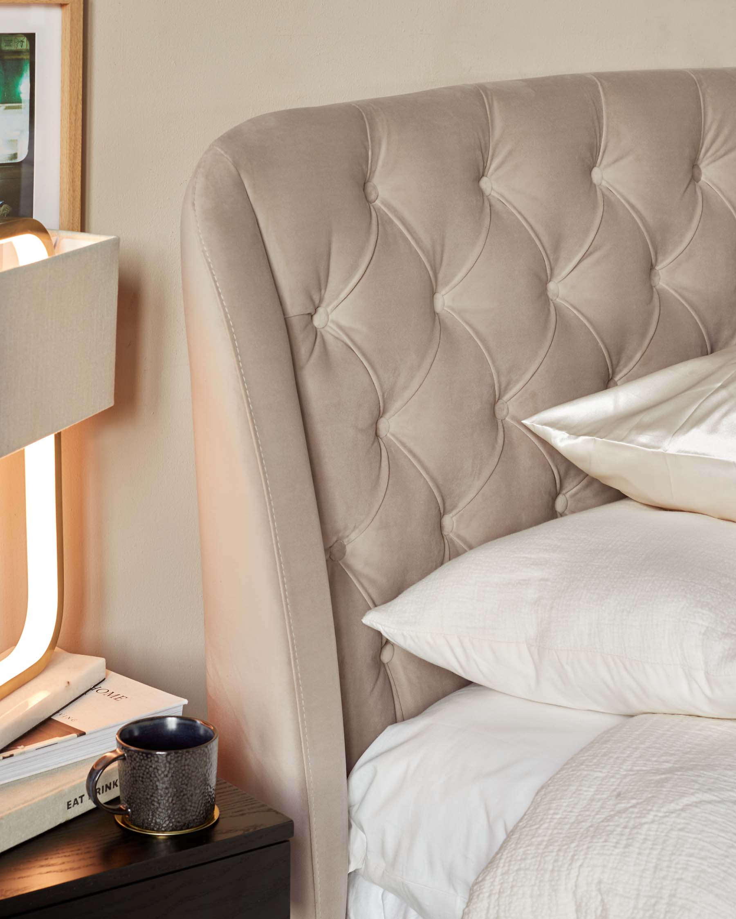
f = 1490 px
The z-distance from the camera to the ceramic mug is 1.27 m.
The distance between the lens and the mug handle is 1.29 m.
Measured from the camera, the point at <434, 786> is 1.41 m away.
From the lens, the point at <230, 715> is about 1.51 m away.
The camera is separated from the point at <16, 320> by 1.24 m.
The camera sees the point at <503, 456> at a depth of 1.62 m.
